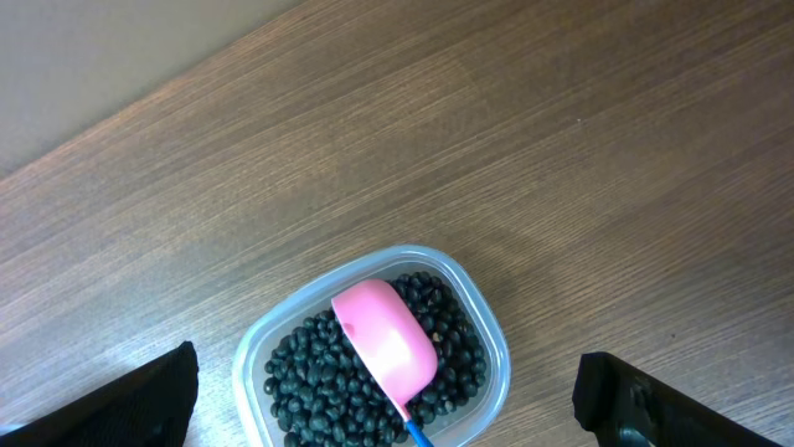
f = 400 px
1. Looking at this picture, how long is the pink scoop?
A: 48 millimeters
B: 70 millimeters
B
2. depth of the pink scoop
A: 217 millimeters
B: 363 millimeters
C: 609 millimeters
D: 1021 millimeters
A
